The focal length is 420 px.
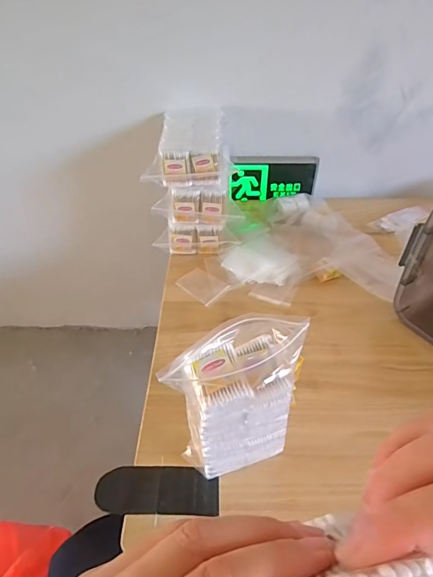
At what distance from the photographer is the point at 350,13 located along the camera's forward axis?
2.775 ft

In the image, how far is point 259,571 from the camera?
0.14 metres

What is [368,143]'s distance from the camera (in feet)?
3.18

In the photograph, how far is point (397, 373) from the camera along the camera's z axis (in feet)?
2.25

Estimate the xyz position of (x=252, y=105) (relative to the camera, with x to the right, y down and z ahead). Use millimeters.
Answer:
(89, -456, 1036)

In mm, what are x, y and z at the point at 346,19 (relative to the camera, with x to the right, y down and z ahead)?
(267, -555, 856)

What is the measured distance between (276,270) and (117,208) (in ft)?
3.67

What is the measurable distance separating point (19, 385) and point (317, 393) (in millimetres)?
989

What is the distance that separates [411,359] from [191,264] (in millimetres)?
455

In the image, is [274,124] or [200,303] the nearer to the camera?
[200,303]

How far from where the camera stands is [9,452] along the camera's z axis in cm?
114.9

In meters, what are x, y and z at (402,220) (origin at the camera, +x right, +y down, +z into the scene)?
(0.435, -0.158, 0.973)

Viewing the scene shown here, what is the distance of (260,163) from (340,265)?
0.33 metres

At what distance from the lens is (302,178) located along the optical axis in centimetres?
103.5

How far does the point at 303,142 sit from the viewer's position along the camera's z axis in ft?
3.32

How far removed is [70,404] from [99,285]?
70.6cm

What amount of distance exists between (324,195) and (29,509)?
1.10m

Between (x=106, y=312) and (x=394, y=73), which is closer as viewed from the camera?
(x=394, y=73)

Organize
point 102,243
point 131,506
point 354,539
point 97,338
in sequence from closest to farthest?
point 354,539, point 131,506, point 97,338, point 102,243

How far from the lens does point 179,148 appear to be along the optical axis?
0.80 metres

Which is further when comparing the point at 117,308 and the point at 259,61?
the point at 117,308

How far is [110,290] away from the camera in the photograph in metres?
1.85

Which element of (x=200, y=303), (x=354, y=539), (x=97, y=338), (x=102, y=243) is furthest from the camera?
(x=102, y=243)
